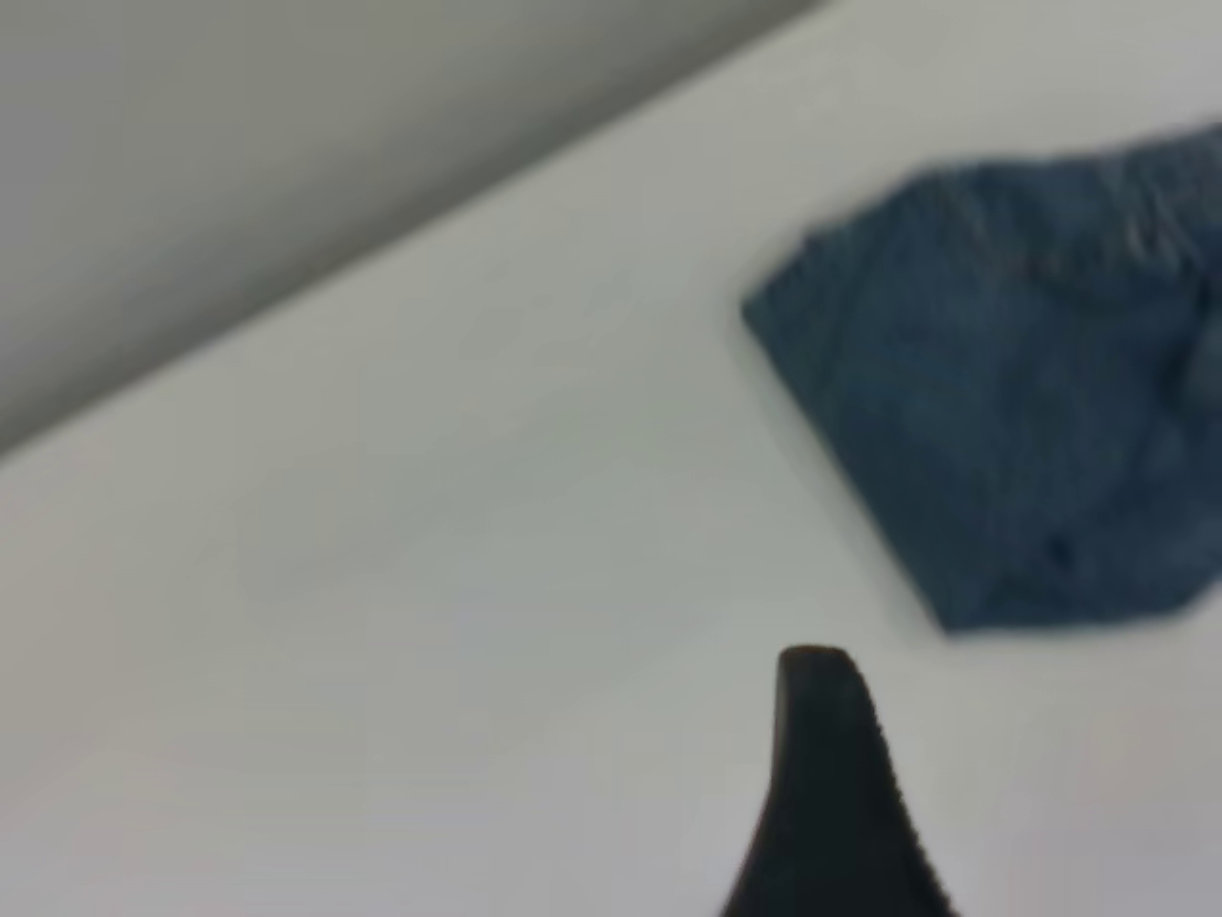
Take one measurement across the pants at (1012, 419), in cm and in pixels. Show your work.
Physical size ≈ 24.9 cm
Edge pixels: (974, 166), (1044, 626)
Apparent size = √((1044 - 974)² + (626 - 166)²) = 465 px
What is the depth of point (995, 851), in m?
0.53
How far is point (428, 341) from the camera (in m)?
0.67
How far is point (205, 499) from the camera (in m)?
0.66
